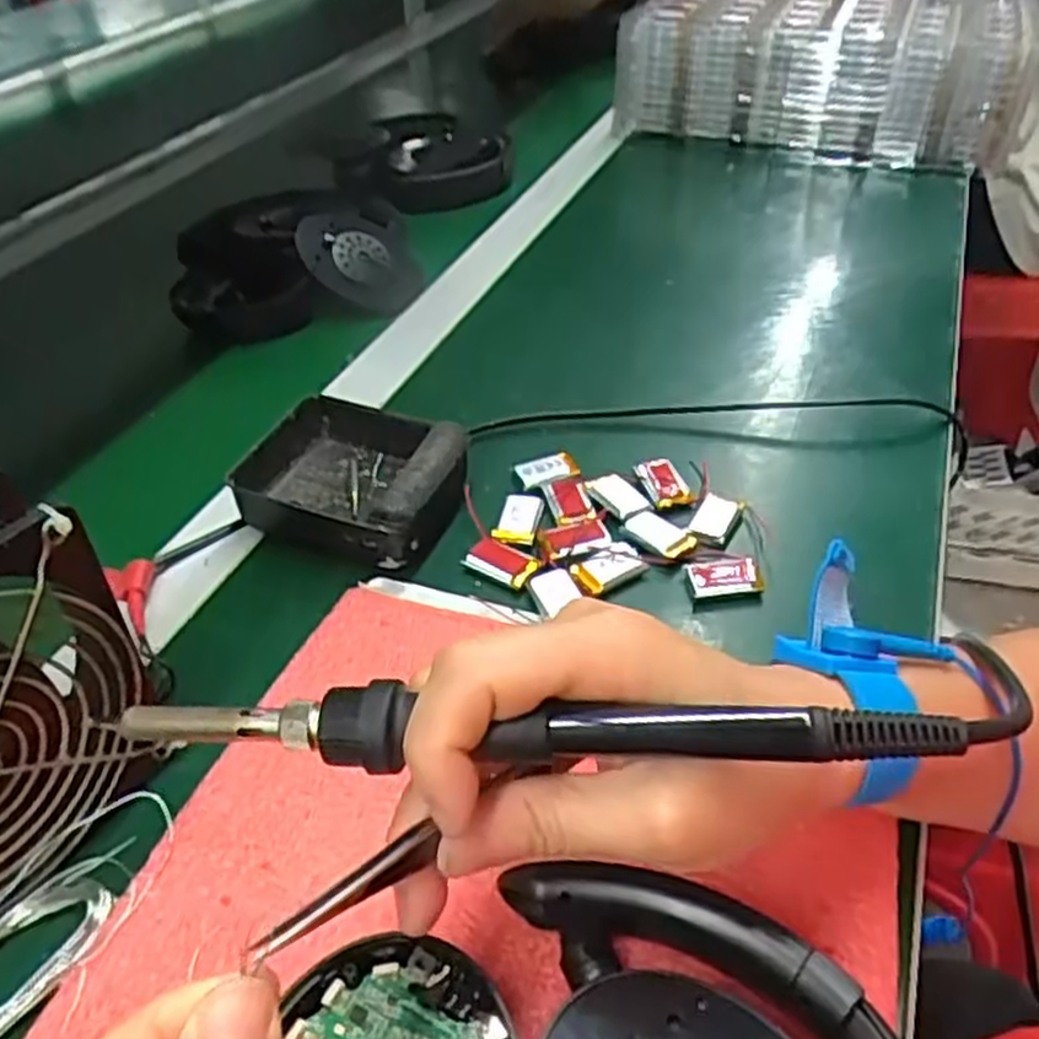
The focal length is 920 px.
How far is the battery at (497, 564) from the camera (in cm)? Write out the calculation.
Edges: (470, 549), (531, 577)
Physical span: about 3.0 cm
Span in the image = sqrt((531 - 470)^2 + (577 - 549)^2) = 67 px
Depth = focal length * physical span / span in the image = 920 * 3.0 / 67 = 41.2 cm
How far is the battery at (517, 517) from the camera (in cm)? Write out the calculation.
Edges: (527, 493), (510, 544)
Physical span: about 2.5 cm
Span in the image = sqrt((527 - 510)^2 + (544 - 493)^2) = 54 px
Depth = focal length * physical span / span in the image = 920 * 2.5 / 54 = 42.6 cm
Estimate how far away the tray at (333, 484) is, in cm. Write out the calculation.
Edges: (234, 467), (456, 514)
Physical span: about 10.9 cm
Span in the image = sqrt((456 - 234)^2 + (514 - 467)^2) = 227 px
Depth = focal length * physical span / span in the image = 920 * 10.9 / 227 = 44.2 cm
